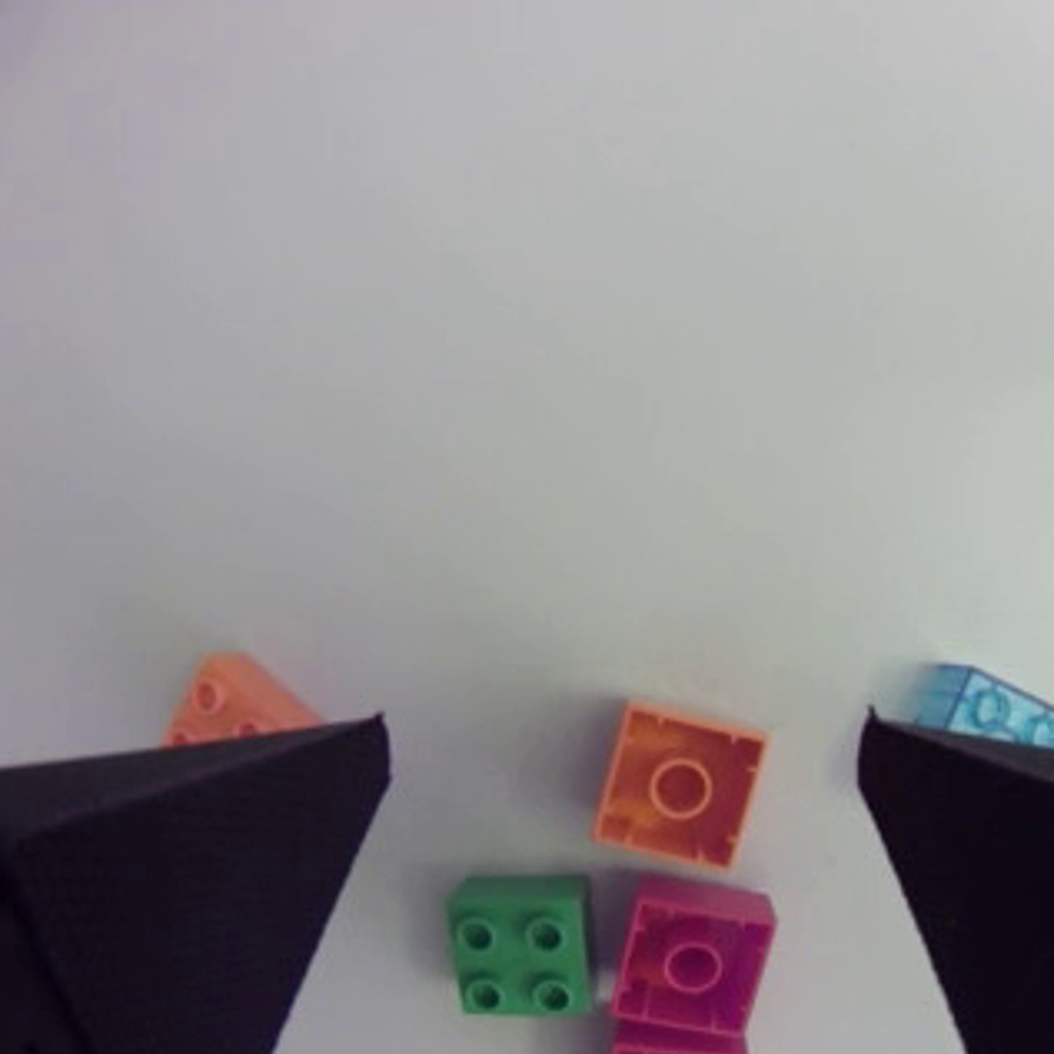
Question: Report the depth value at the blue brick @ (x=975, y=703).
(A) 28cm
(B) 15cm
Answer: B

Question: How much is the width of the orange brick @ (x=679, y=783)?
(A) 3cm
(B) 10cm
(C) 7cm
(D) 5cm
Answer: A

